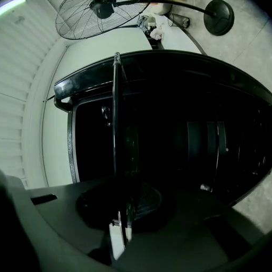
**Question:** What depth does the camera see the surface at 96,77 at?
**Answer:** 4.5 in

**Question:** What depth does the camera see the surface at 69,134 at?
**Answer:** 6.5 in

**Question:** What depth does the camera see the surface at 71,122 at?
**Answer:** 6.5 in

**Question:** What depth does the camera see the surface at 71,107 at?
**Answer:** 6.5 in

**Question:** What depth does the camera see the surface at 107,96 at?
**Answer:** 6.3 in

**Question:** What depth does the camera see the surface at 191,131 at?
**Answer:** 16.3 in

